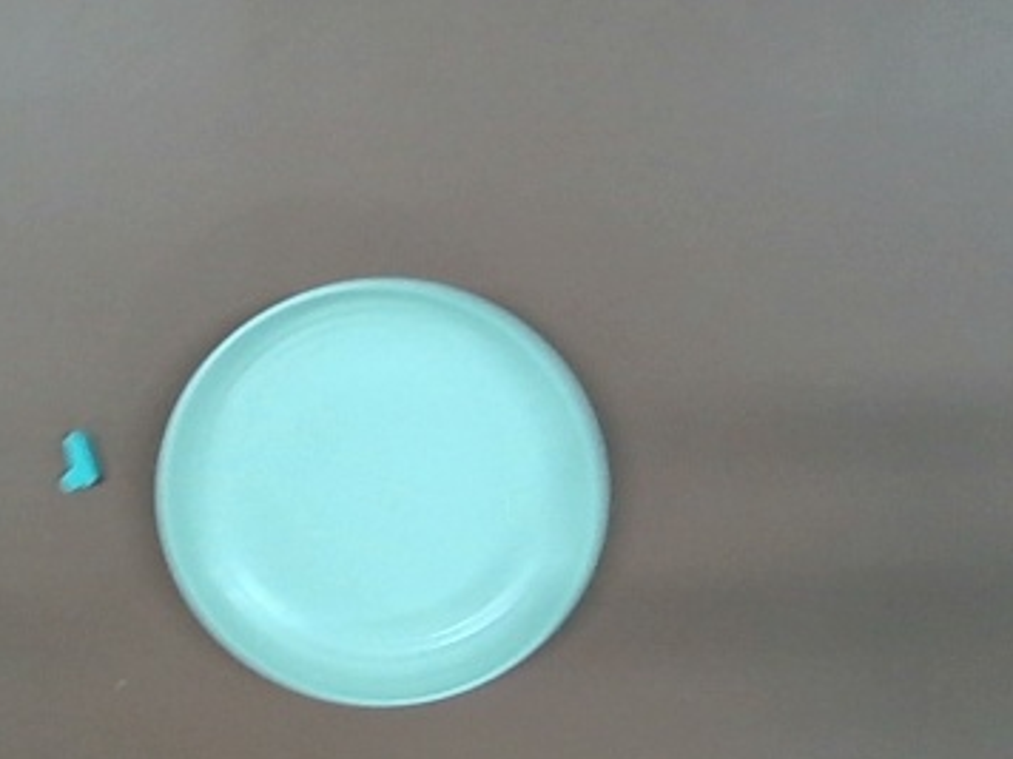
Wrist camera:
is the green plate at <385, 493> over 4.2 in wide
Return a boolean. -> true
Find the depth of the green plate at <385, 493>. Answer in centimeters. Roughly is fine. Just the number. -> 51
